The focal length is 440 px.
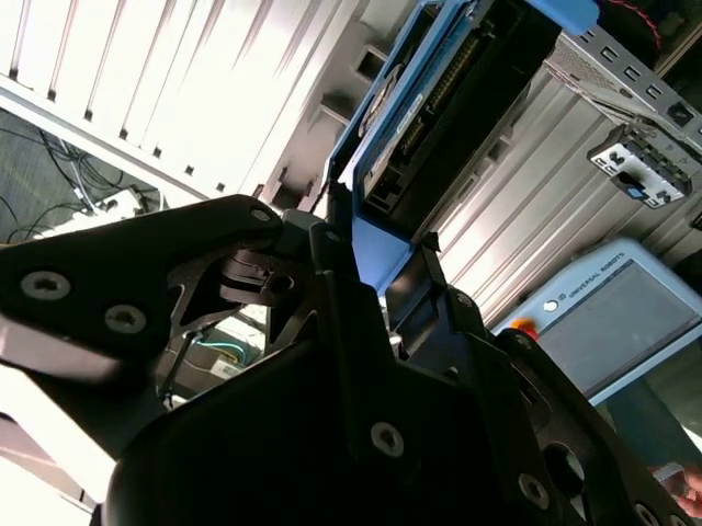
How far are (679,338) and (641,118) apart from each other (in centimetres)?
38.6

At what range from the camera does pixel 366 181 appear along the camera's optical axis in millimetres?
149

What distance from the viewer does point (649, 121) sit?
1.134 ft

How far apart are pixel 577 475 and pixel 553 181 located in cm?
47.4

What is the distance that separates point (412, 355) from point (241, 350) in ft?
5.288

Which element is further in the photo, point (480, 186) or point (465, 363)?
point (480, 186)

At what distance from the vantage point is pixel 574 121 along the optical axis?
1.543 feet

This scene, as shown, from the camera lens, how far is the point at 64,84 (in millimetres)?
455

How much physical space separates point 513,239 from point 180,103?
1.387ft

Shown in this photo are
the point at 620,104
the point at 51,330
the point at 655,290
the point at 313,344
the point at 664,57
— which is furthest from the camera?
the point at 655,290

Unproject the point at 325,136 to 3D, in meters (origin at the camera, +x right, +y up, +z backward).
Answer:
(-0.026, 0.136, -0.473)

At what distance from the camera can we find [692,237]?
0.541 metres

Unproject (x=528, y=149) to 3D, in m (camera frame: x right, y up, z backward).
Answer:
(0.201, 0.126, -0.487)

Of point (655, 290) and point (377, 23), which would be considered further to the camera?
point (655, 290)

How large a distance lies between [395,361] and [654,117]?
34.4 cm

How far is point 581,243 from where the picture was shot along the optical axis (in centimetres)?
54.7

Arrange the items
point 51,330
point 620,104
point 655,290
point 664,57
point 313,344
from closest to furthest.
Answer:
point 51,330 < point 313,344 < point 620,104 < point 664,57 < point 655,290

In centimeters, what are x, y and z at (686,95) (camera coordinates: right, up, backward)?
(33.7, 16.5, -42.9)

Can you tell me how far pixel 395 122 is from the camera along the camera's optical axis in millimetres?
145

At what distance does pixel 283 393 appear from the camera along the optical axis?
2.84 inches

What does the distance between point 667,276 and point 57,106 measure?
2.417 feet

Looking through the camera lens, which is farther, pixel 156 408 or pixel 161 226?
pixel 161 226

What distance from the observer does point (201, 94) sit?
1.509 feet
